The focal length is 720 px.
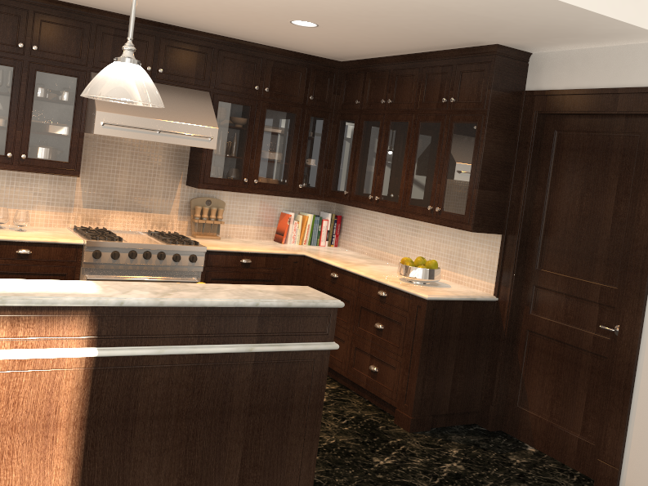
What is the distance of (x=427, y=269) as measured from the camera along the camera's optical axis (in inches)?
199

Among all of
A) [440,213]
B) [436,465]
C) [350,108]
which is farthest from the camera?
[350,108]

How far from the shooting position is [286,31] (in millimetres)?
5194

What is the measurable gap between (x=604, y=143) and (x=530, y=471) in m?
2.04

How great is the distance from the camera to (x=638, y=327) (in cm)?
402

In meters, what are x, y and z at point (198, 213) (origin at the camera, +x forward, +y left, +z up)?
(6.11, 1.06, 0.25)

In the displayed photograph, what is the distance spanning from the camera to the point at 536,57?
15.7 ft

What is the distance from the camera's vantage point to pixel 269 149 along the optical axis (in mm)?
6158

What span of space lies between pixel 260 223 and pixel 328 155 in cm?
87

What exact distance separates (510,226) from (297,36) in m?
2.11

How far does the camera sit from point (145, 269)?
17.9 ft

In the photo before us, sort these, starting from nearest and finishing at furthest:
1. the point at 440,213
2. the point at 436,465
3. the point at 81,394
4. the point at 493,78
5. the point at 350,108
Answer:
1. the point at 81,394
2. the point at 436,465
3. the point at 493,78
4. the point at 440,213
5. the point at 350,108

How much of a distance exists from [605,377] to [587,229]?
0.90 metres

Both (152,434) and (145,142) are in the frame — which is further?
(145,142)

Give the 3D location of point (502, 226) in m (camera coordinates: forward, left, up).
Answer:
(4.94, -1.23, 0.11)

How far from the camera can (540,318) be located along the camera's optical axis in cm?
476

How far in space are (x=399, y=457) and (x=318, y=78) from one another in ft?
11.1

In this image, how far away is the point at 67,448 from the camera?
2655mm

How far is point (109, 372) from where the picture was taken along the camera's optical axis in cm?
269

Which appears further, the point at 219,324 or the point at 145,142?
the point at 145,142

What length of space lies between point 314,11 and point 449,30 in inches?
33.5

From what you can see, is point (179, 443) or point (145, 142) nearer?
point (179, 443)

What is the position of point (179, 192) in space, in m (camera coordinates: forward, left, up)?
(6.13, 1.22, 0.43)
